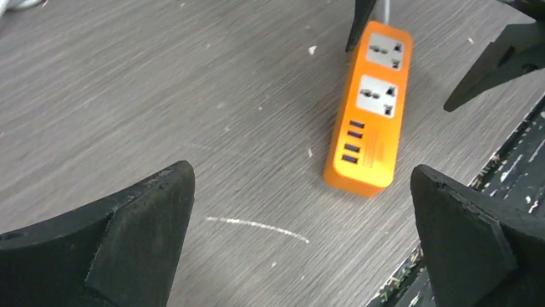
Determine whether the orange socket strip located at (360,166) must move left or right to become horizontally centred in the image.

left

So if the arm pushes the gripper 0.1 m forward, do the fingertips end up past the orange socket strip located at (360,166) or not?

yes

